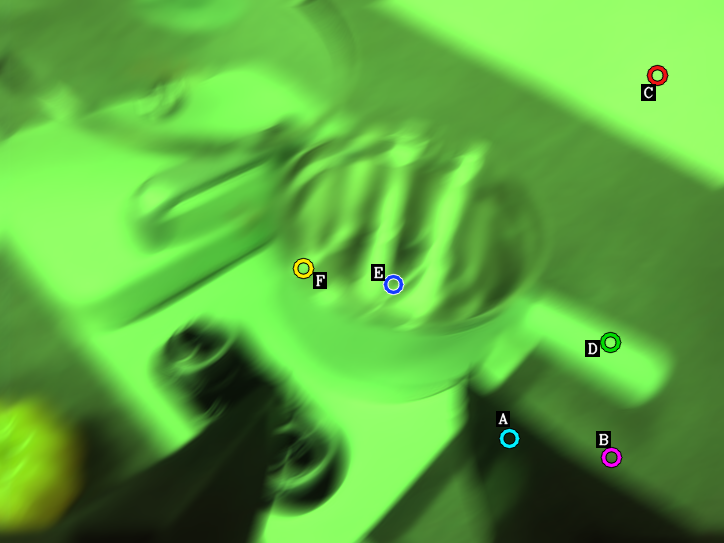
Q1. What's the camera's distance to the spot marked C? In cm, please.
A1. Approximately 61.8 cm

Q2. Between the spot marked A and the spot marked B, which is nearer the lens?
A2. The spot marked A

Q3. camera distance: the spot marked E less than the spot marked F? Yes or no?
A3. No

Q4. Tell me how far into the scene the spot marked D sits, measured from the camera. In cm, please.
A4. Approximately 28.4 cm

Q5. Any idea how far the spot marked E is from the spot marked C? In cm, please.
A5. Approximately 48.6 cm

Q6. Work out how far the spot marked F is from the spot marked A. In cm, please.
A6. Approximately 18.4 cm

